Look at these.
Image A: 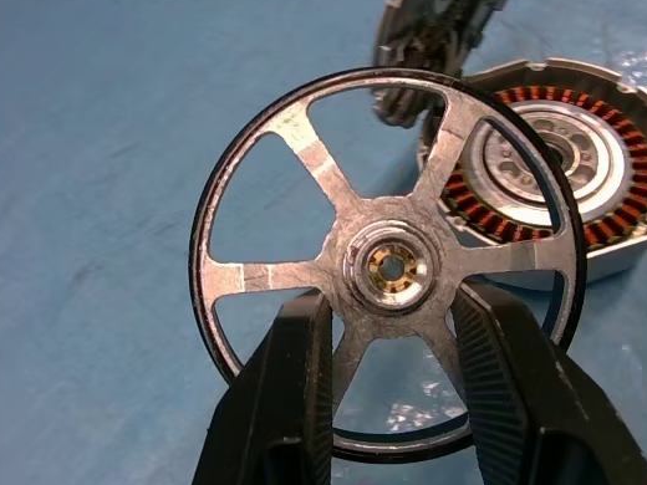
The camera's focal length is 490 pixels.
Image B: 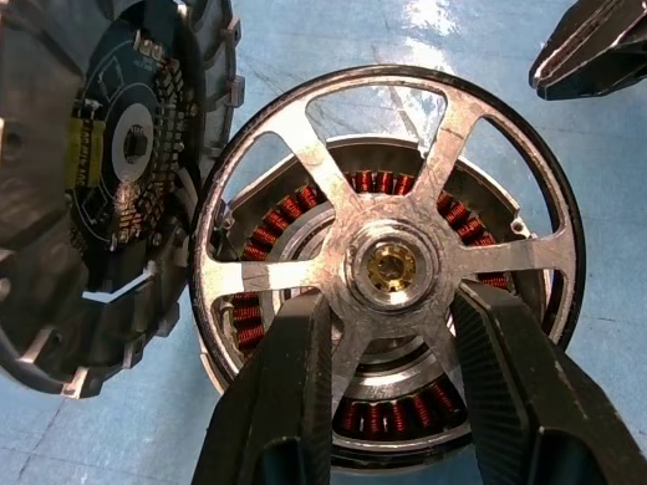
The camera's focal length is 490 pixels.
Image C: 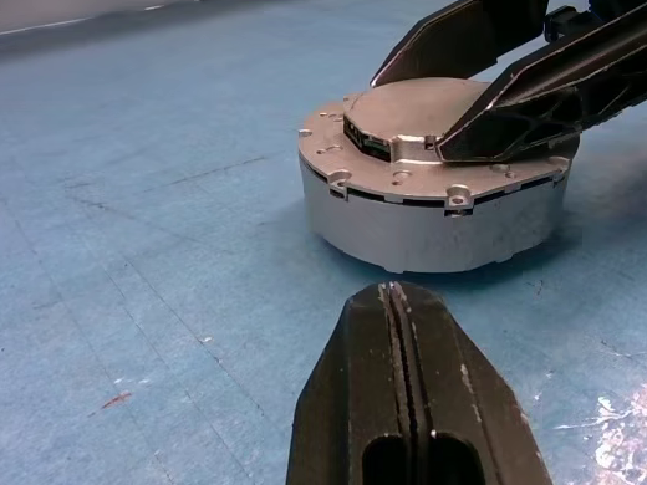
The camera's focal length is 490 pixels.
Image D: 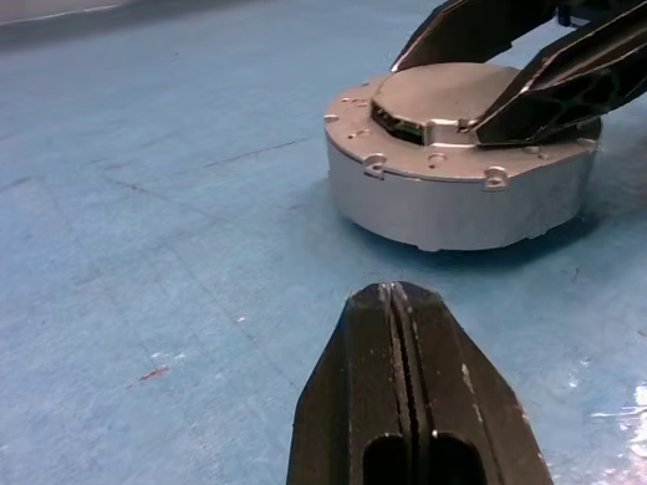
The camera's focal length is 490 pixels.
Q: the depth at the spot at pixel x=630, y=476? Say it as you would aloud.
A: one hundred six millimetres
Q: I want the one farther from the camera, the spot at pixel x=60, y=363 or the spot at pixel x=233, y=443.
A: the spot at pixel x=60, y=363
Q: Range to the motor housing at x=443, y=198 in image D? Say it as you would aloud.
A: one hundred forty millimetres
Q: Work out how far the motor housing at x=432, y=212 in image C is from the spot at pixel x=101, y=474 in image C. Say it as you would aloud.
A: one hundred seven millimetres
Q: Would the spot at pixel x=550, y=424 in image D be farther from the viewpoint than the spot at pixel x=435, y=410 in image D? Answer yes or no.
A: yes
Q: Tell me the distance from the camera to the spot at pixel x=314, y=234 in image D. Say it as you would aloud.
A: one hundred eighty-six millimetres
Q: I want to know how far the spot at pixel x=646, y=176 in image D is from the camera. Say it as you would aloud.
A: two hundred one millimetres
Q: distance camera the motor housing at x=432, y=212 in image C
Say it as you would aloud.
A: one hundred thirty-eight millimetres
